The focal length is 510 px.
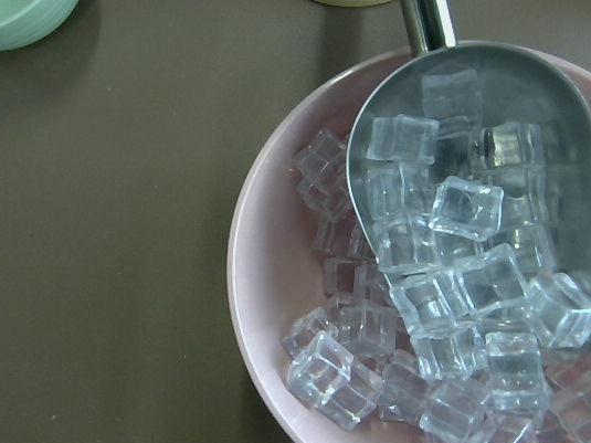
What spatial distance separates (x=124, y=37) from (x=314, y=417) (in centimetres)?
27.9

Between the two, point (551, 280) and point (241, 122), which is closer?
point (551, 280)

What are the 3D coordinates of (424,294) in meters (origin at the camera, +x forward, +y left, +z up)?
(0.221, -0.055, -0.031)

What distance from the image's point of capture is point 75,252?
32.7 cm

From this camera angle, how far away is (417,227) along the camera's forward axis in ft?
0.736

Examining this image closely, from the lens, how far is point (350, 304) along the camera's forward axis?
27.2cm

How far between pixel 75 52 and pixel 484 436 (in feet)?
1.119

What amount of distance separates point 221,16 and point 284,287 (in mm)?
200

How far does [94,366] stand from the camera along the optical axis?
31.4cm

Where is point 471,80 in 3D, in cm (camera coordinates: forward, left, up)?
(22.5, -7.7, 6.2)

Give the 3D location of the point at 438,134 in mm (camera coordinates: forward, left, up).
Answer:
(231, -64, 39)

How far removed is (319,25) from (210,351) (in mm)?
225

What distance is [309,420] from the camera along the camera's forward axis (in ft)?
0.745

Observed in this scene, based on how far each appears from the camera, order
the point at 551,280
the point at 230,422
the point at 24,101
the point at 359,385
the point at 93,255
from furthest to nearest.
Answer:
the point at 24,101 → the point at 93,255 → the point at 230,422 → the point at 359,385 → the point at 551,280

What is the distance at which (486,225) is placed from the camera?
0.216 metres

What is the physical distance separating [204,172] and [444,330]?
0.183 meters

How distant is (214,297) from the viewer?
31.6 centimetres

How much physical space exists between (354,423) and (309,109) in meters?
0.147

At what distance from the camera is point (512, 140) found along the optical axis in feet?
0.741

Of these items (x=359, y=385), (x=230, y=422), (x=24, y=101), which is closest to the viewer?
(x=359, y=385)

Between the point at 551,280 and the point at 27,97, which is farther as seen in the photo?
the point at 27,97

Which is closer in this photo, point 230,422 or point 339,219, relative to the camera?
point 339,219

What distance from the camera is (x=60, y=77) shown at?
0.349 meters
